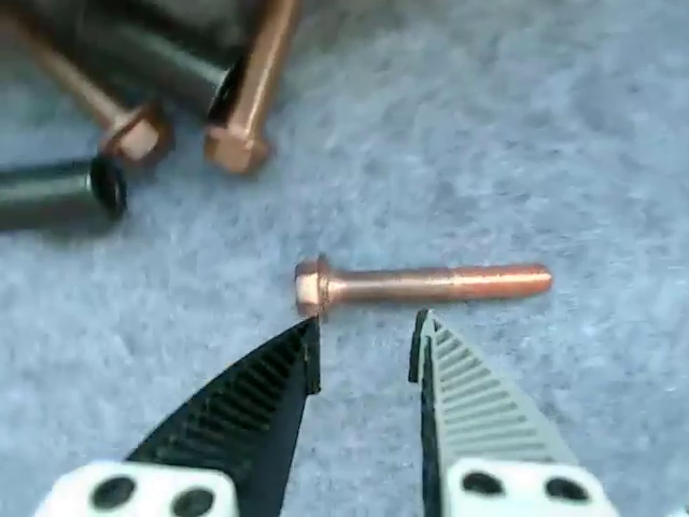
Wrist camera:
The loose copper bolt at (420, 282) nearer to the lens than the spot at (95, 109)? nope
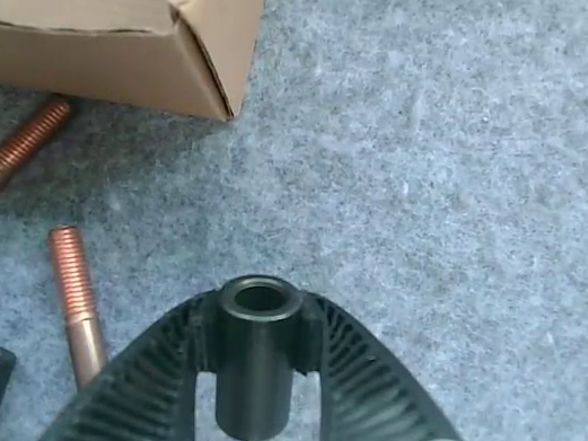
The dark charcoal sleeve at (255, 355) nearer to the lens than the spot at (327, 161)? yep
